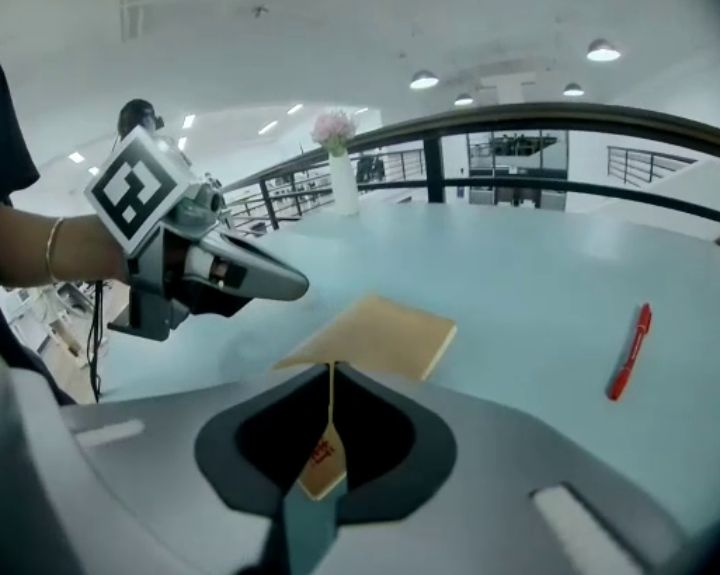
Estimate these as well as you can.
Q1. Check: the point at column 410, row 104 nearer than 82 inches to camera?
A1. no

Q2. I need to know which of the point at column 205, row 331 and the point at column 389, row 216 is farther from the camera.
A2. the point at column 389, row 216

Q3. Do you have the brown notebook in sight?
A3. yes

